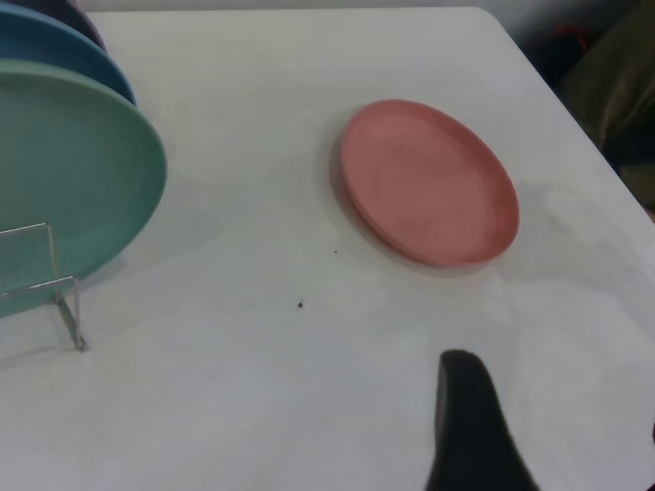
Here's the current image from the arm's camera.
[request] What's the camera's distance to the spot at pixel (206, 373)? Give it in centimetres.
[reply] 41.3 cm
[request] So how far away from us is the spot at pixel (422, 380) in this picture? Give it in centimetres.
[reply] 48.3 cm
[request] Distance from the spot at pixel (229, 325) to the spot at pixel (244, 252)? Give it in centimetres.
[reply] 6.3 cm
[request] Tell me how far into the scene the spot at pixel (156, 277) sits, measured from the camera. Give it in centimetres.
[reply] 43.3 cm
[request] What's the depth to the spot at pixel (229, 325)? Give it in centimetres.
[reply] 43.7 cm
